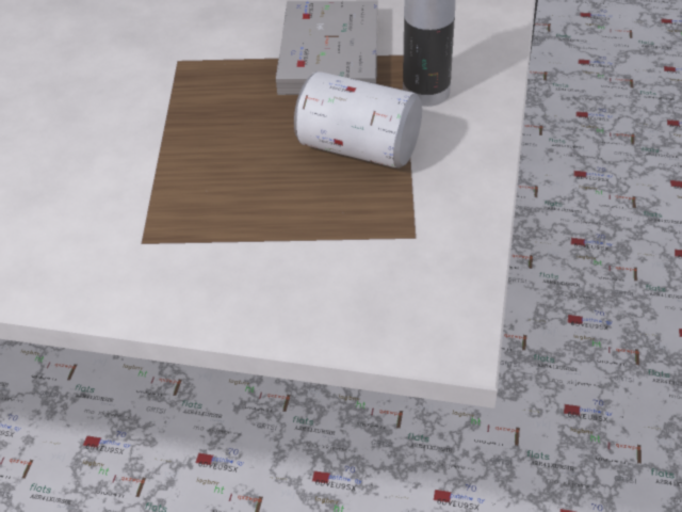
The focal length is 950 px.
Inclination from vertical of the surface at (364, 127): 33°
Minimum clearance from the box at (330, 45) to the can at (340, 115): 1.4 inches
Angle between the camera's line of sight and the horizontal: 48°
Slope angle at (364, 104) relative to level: 23°
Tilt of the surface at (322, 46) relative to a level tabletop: 0°
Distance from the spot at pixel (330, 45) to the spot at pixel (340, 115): 6.8 inches
